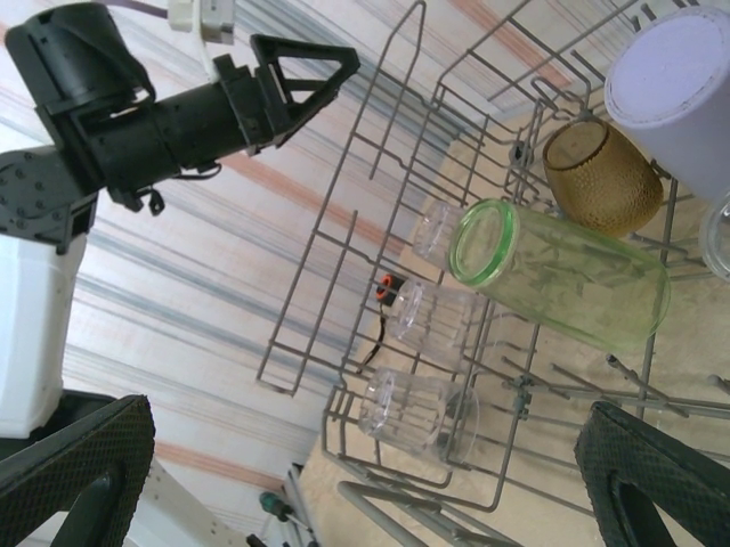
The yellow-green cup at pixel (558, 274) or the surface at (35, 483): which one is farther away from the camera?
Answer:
The yellow-green cup at pixel (558, 274).
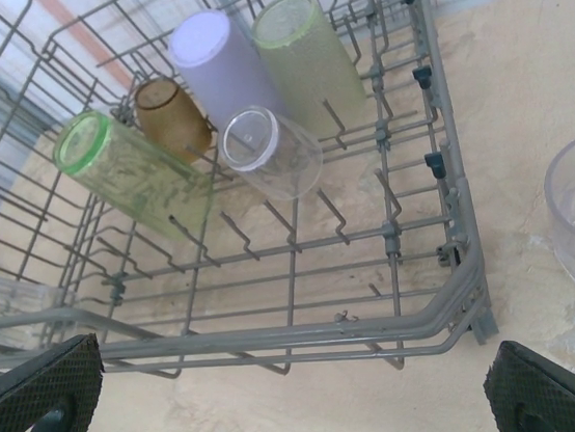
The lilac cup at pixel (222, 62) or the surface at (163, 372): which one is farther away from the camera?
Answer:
The surface at (163, 372).
